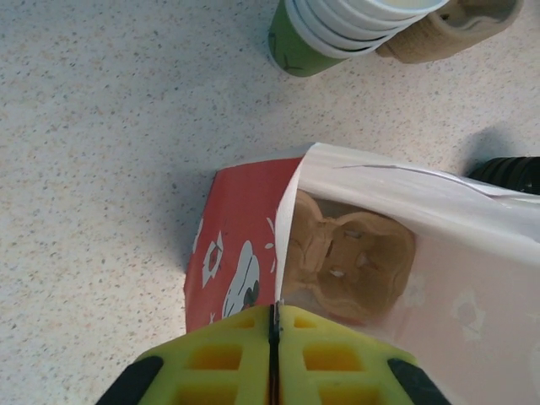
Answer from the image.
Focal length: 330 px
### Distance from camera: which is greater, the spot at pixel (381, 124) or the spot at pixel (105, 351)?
Of the spot at pixel (381, 124) and the spot at pixel (105, 351), the one with the larger depth is the spot at pixel (381, 124).

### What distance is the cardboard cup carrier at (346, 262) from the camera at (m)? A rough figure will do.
Measured from the camera, the cardboard cup carrier at (346, 262) is 0.36 m away.

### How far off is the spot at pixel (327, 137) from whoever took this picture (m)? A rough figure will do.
From where the picture was taken, the spot at pixel (327, 137) is about 0.35 m away.

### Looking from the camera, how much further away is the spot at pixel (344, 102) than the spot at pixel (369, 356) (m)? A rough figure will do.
Depth-wise, the spot at pixel (344, 102) exceeds the spot at pixel (369, 356) by 0.29 m.

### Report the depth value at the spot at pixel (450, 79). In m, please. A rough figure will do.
The photo places the spot at pixel (450, 79) at a depth of 0.39 m.

